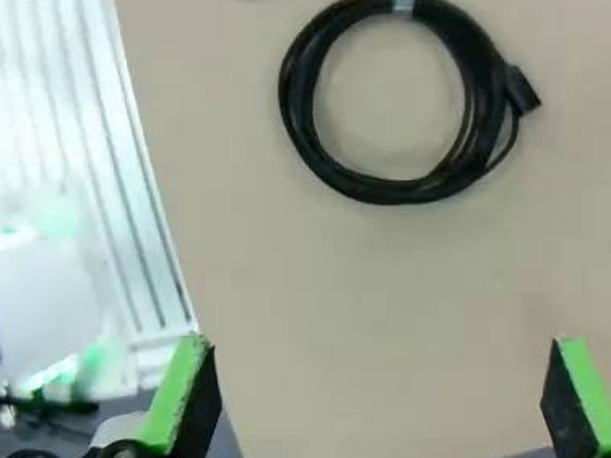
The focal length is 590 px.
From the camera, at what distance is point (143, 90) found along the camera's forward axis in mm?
411

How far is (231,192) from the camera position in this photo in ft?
1.338

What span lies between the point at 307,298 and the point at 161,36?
0.703 ft

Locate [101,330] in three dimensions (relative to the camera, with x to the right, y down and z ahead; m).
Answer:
(-0.221, 0.110, 0.606)

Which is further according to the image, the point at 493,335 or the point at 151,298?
the point at 151,298

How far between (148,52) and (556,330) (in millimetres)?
352

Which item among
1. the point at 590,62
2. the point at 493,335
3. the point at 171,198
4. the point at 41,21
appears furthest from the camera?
the point at 41,21

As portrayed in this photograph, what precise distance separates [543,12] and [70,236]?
0.493m

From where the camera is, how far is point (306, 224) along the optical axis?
1.317 ft

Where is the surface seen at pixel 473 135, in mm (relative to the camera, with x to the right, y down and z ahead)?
(106, -59, 358)

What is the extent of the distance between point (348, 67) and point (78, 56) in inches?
13.40

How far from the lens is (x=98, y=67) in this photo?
571 millimetres

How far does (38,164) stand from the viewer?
1.968 feet

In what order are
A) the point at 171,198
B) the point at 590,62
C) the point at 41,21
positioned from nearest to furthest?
the point at 590,62 → the point at 171,198 → the point at 41,21

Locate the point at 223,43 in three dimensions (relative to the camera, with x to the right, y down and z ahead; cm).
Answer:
(-5.9, -12.8, 39.4)

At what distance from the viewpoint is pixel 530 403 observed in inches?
15.43

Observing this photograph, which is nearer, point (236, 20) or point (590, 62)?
point (590, 62)

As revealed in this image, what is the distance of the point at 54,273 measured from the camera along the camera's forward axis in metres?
0.556

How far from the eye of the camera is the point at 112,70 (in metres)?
0.568

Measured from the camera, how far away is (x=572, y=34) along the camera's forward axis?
34.8 centimetres

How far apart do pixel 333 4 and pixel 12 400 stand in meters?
0.562

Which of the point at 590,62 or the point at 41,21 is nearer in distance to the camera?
the point at 590,62

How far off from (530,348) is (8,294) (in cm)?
43.8
